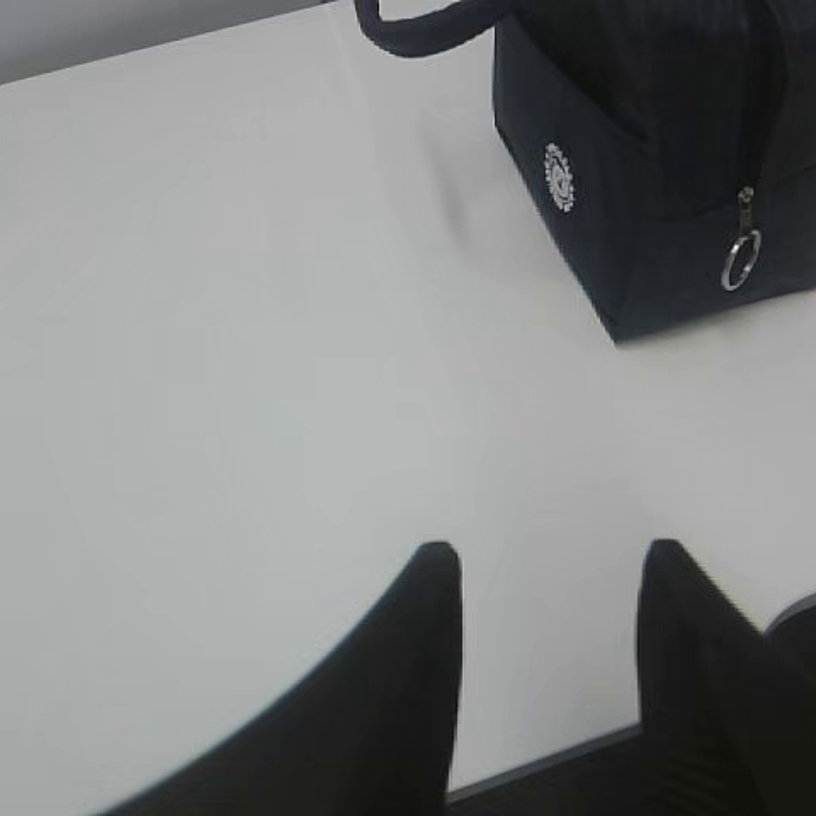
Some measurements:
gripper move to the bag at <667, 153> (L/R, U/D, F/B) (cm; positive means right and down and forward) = (5.4, -3.4, 27.0)
